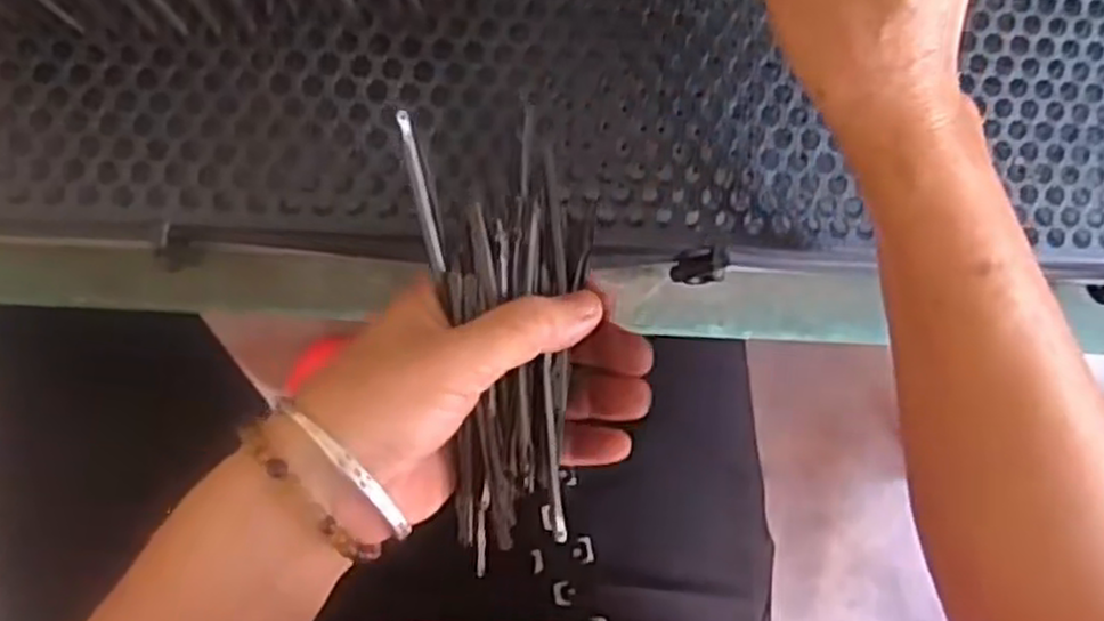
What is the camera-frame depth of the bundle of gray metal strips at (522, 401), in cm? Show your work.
Opposite edges: (404, 108), (476, 572)
Physical size across the line of sight ≈ 16.5 cm
Size in pixels = √((476 − 404)² + (572 − 108)²) = 470 px
Focal length ≈ 890 px
Distance = focal length × physical size ÷ size in pixels = 890 × 16.5 ÷ 470 = 31.2 cm
